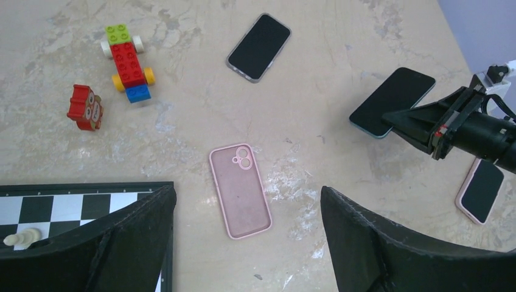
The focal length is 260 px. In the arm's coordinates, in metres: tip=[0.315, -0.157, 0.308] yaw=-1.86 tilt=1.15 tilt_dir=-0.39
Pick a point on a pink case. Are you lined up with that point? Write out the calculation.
Pink case: at (246, 213)
Going straight down, the gripper lands at: (213, 214)
Offset right in the picture ≈ 0.053 m
Offset up in the picture ≈ 0.003 m
Picture right, in the arm's axes = (cos(yaw), sin(yaw)) = (cos(-1.86), sin(-1.86)) = (-0.285, -0.958)
Picture up, in the arm's axes = (-sin(yaw), cos(yaw)) = (0.958, -0.285)
Move = offset right × picture right + offset up × picture up = 0.053 × (-0.285, -0.958) + 0.003 × (0.958, -0.285) = (-0.012, -0.052) m
Target = tip + move = (0.315, -0.157) + (-0.012, -0.052) = (0.303, -0.209) m
Distance to move = √((-0.012)² + (-0.052)²) = 0.053 m
Lined up (within 0.02 m)? 0.053 ≥ 0.02, so no
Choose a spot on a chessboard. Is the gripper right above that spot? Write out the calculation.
Chessboard: at (54, 208)
Going straight down, the gripper lands at: (213, 214)
Offset right in the picture ≈ -0.218 m
Offset up in the picture ≈ 0.002 m
Picture right, in the arm's axes = (cos(yaw), sin(yaw)) = (cos(-1.86), sin(-1.86)) = (-0.285, -0.958)
Picture up, in the arm's axes = (-sin(yaw), cos(yaw)) = (0.958, -0.285)
Move = offset right × picture right + offset up × picture up = -0.218 × (-0.285, -0.958) + 0.002 × (0.958, -0.285) = (0.064, 0.208) m
Target = tip + move = (0.315, -0.157) + (0.064, 0.208) = (0.379, 0.051) m
Distance to move = √(0.064² + 0.208²) = 0.218 m
Lined up (within 0.02 m)? 0.218 ≥ 0.02, so no
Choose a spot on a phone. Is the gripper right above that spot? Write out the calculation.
Phone: at (407, 85)
Going straight down, the gripper lands at: (213, 214)
Offset right in the picture ≈ 0.308 m
Offset up in the picture ≈ 0.216 m
Picture right, in the arm's axes = (cos(yaw), sin(yaw)) = (cos(-1.86), sin(-1.86)) = (-0.285, -0.958)
Picture up, in the arm's axes = (-sin(yaw), cos(yaw)) = (0.958, -0.285)
Move = offset right × picture right + offset up × picture up = 0.308 × (-0.285, -0.958) + 0.216 × (0.958, -0.285) = (0.119, -0.357) m
Target = tip + move = (0.315, -0.157) + (0.119, -0.357) = (0.434, -0.514) m
Distance to move = √(0.119² + (-0.357)²) = 0.376 m
Lined up (within 0.02 m)? 0.376 ≥ 0.02, so no
